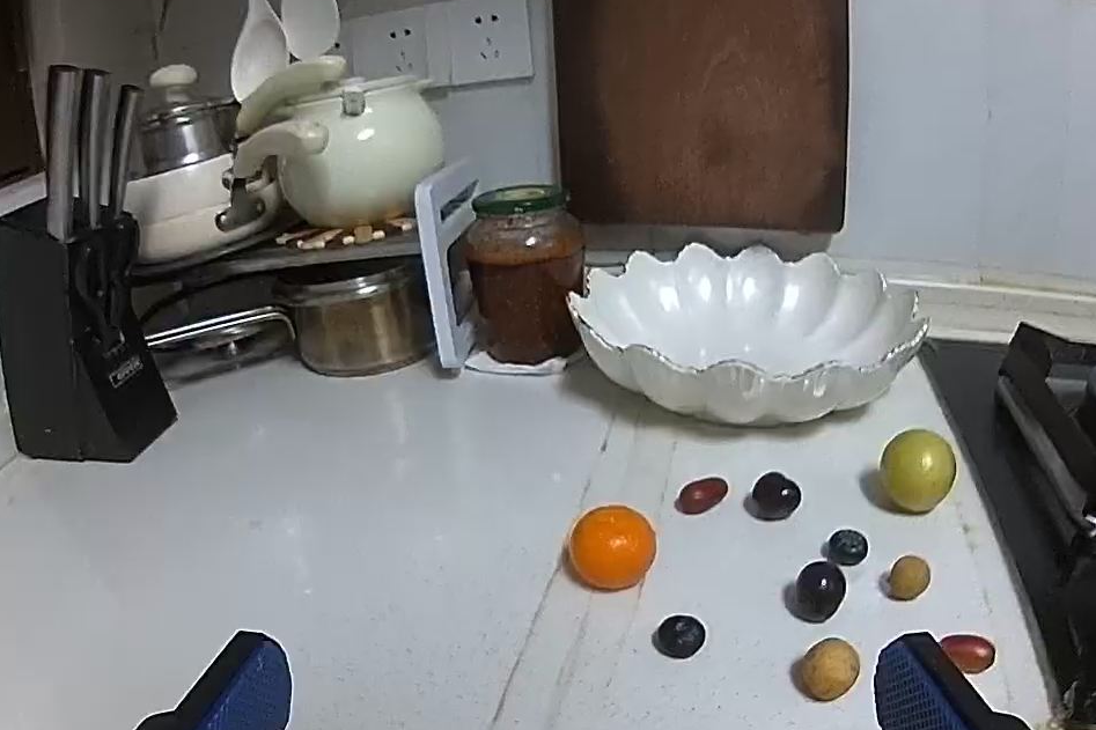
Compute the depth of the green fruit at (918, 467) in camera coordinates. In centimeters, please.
Approx. 37.9 cm
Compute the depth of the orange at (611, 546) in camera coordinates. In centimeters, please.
Approx. 35.4 cm
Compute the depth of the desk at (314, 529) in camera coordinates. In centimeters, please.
Approx. 43.3 cm
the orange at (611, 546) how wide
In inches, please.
Approx. 1.8 in
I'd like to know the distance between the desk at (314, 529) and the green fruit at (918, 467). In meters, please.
Approx. 0.373 m
